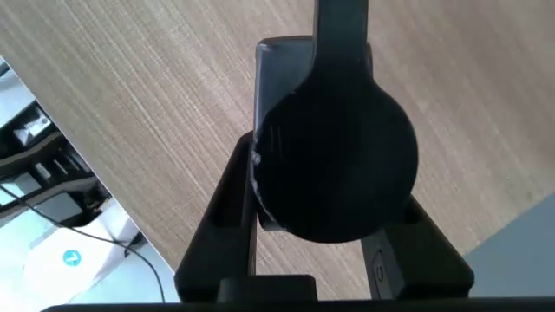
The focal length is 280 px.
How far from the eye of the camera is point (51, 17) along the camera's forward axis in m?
0.23

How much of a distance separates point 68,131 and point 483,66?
0.35 meters

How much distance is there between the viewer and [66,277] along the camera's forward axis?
621 millimetres

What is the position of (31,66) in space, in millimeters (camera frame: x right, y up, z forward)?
(-202, 72, 227)

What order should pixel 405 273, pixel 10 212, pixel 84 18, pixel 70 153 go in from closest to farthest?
pixel 405 273, pixel 84 18, pixel 10 212, pixel 70 153

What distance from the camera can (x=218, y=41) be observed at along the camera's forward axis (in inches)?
9.09

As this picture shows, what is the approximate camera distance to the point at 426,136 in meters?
0.24

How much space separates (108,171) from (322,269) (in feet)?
0.65

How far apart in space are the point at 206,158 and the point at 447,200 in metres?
0.21

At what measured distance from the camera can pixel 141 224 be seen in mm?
235

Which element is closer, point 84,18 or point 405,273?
point 405,273

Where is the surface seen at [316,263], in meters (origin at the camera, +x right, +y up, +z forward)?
(0.033, -0.096, 0.247)

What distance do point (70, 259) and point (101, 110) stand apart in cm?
56.6

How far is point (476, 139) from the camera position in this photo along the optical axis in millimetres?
242

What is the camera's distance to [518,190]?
0.25m

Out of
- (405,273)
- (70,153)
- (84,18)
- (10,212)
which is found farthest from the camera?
(70,153)

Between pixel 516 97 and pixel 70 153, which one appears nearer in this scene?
pixel 516 97

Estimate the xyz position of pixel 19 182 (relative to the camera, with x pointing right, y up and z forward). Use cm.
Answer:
(-54.7, -5.8, 58.8)

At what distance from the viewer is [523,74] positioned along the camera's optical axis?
0.783 ft

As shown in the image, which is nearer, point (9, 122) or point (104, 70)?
point (104, 70)

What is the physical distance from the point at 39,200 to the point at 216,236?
2.189ft

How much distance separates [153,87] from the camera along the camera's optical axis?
232 mm

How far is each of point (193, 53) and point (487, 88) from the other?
9.79 inches
